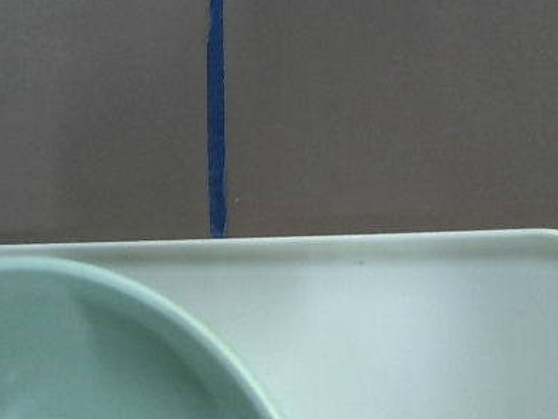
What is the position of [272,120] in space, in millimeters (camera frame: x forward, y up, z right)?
(319, 43, -3)

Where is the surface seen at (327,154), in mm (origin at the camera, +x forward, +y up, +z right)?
(308, 25, 22)

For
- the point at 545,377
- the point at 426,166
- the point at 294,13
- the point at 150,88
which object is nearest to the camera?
the point at 545,377

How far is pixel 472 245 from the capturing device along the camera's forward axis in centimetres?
27.6

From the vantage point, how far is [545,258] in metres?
0.266

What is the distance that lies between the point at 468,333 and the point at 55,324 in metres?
0.166

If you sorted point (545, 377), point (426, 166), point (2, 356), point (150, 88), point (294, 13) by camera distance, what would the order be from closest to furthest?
point (2, 356)
point (545, 377)
point (426, 166)
point (294, 13)
point (150, 88)

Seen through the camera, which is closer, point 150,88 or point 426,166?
point 426,166

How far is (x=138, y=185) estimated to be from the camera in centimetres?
34.7

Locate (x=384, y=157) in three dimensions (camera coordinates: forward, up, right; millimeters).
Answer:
(297, 23, 47)

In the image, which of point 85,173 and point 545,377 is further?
point 85,173

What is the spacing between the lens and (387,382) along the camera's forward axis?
287mm

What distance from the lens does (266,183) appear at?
318 mm

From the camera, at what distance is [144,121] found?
348 millimetres

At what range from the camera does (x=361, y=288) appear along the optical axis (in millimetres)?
294

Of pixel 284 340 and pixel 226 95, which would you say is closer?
pixel 284 340

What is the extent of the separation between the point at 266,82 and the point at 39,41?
5.91 inches

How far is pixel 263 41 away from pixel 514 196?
13.8 centimetres

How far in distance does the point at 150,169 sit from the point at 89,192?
40 millimetres

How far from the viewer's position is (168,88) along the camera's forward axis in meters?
0.344

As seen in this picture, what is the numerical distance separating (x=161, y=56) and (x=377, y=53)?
0.116 m

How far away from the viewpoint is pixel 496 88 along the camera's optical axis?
280 mm

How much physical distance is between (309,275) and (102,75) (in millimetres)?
162
